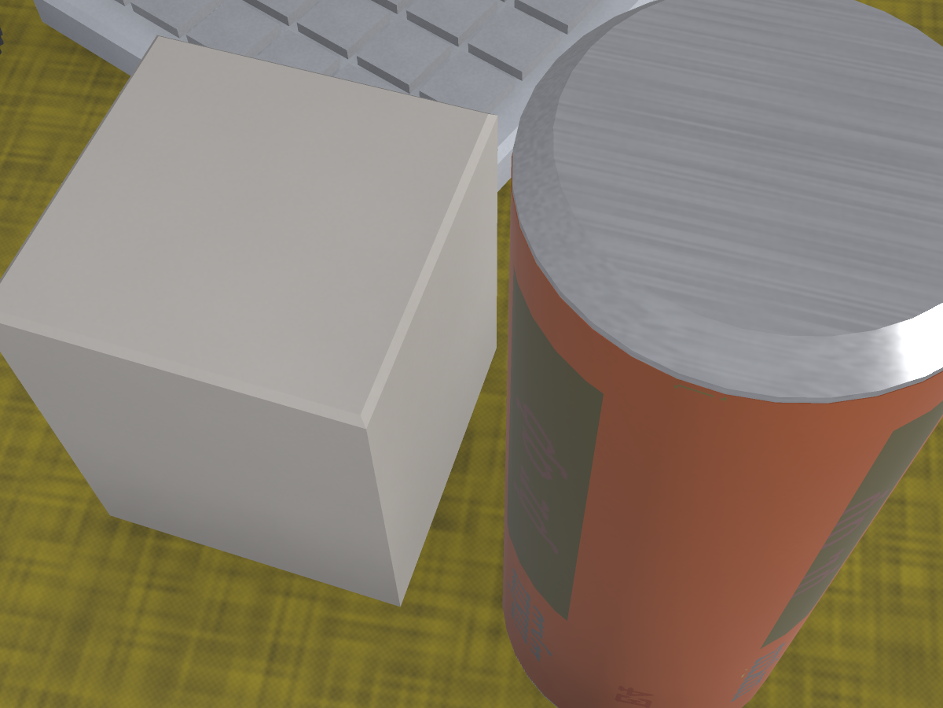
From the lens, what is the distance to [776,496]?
4.96 inches

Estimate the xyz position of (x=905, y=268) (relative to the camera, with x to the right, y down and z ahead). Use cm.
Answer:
(4.0, -0.8, 11.0)

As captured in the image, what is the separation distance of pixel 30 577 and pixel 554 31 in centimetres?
17.1

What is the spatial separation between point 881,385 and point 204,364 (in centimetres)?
10.0

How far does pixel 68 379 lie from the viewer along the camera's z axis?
0.19m

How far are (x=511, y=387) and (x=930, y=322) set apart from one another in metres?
0.06

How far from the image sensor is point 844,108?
121 mm

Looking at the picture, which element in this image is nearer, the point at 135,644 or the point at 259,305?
the point at 259,305

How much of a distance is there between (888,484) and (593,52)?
5.9cm

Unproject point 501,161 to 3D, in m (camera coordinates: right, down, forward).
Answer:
(0.007, -0.044, 0.277)

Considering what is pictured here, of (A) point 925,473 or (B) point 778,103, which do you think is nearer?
(B) point 778,103

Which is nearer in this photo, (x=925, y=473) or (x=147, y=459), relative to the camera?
(x=147, y=459)

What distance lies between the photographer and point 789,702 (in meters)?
0.22

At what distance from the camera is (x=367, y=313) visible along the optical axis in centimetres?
17.8

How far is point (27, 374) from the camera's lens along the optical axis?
0.19 meters

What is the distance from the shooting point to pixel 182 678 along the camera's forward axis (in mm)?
227

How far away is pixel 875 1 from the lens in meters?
0.32
